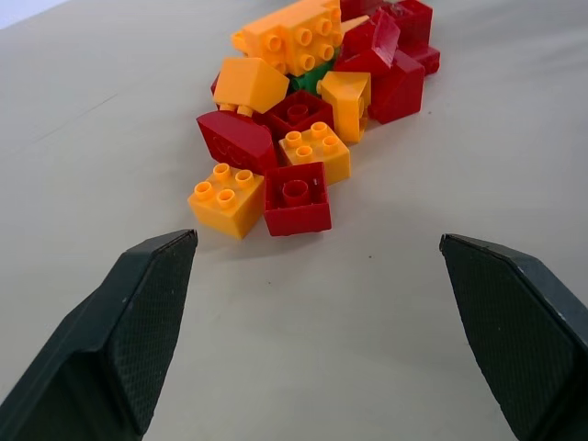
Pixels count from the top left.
The green block located at (313,77) — depth? (in m) Answer in JSON.
Answer: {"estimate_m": 0.216}
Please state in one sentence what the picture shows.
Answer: The picture shows a heap of colourful toy building blocks on a grey surface, viewed from between two dark gripper fingers.
What distance separates the spot at pixel (263,39) from the camera? (in m) Answer in JSON.
Answer: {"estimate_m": 0.198}
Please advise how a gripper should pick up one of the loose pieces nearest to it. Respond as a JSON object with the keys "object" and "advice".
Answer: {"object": "red block at the near edge of the pile", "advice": "Align the jaws with two opposite side faces, close gently, and lift straight up so that the neighbouring pieces are not disturbed."}
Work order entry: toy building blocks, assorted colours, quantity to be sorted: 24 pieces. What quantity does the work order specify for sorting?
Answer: The work order specifies 24 pieces.
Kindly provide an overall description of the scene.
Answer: A pile of red and yellow-orange toy building blocks, with a little green visible among them, rests on a plain grey surface. Two dark gripper fingers extend into view from the lower left and lower right. The rest of the surface is largely clear.
What's the spatial distance between the spot at pixel (266,210) and the green block located at (313,77)? (in m) Answer in JSON.
Answer: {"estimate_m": 0.101}
